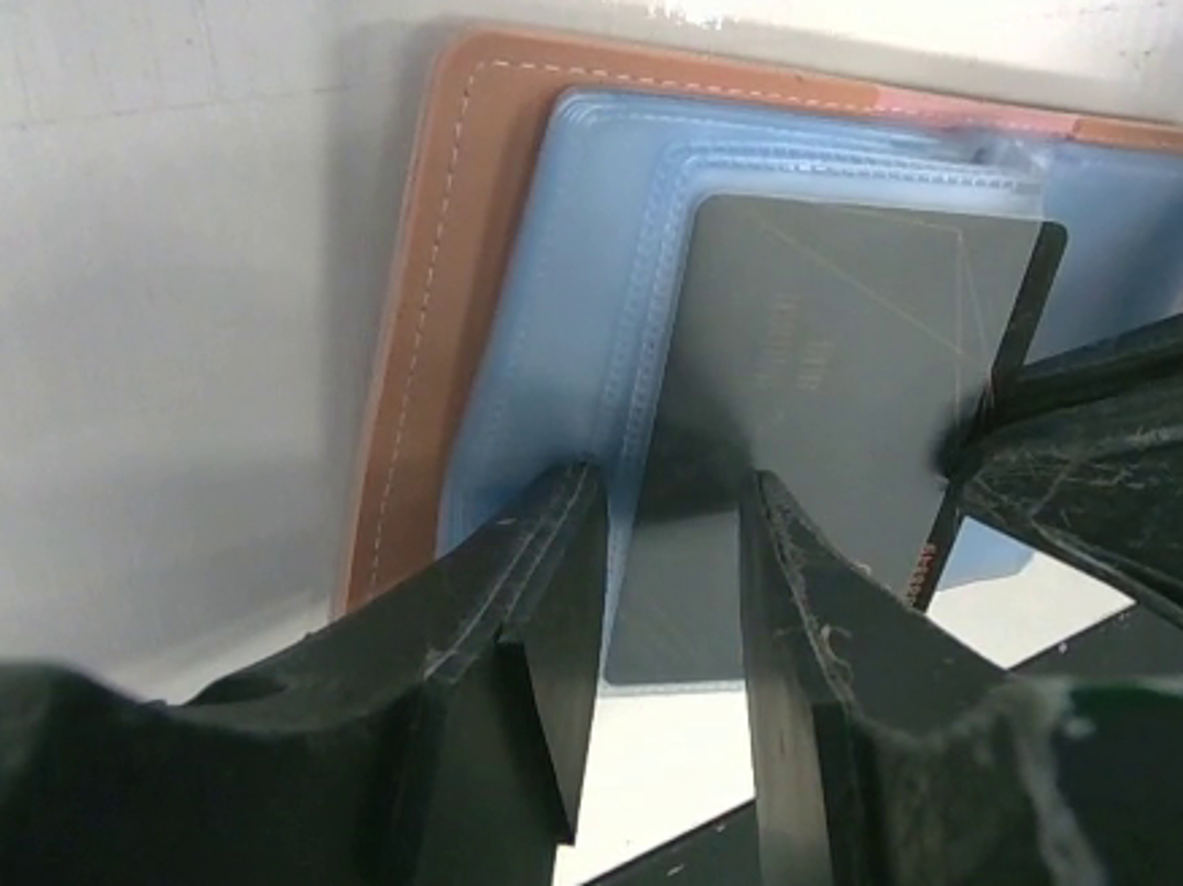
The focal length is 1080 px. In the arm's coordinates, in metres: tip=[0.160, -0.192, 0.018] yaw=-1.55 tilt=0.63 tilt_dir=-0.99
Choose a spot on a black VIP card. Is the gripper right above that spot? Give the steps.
Black VIP card: pixel (838, 328)
Where the gripper would land: (638, 464)
Offset right in the image ≈ 0.028 m
Offset up in the image ≈ 0.016 m
Image right, in the arm's axes = (cos(yaw), sin(yaw)) = (cos(-1.55), sin(-1.55)) = (0.021, -1.000)
Image up, in the arm's axes = (-sin(yaw), cos(yaw)) = (1.000, 0.021)
Move = offset right × image right + offset up × image up = 0.028 × (0.021, -1.000) + 0.016 × (1.000, 0.021) = (0.017, -0.028) m
Goal = tip + move = (0.160, -0.192) + (0.017, -0.028) = (0.177, -0.220) m
Length of the move = √(0.017² + (-0.028)²) = 0.033 m
Lined up (within 0.02 m)? 0.033 ≥ 0.02, so no
